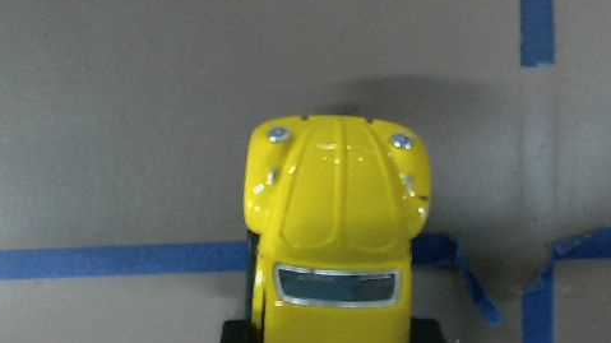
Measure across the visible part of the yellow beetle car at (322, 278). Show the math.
Physical span ≈ 3.8 cm
Edge pixels: (254, 278), (410, 278)
Apparent span = 410 - 254 = 156 px
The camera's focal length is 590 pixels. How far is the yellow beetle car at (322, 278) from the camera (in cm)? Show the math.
Distance from the camera = focal length · physical span / apparent span = 590 · 3.8 / 156 = 14.4 cm
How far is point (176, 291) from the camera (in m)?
0.197
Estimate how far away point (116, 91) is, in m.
0.190
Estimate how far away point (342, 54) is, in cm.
18.6
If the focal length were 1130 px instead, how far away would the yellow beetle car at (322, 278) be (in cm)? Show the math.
Distance from the camera = focal length · physical span / apparent span = 1130 · 3.8 / 156 = 27.5 cm
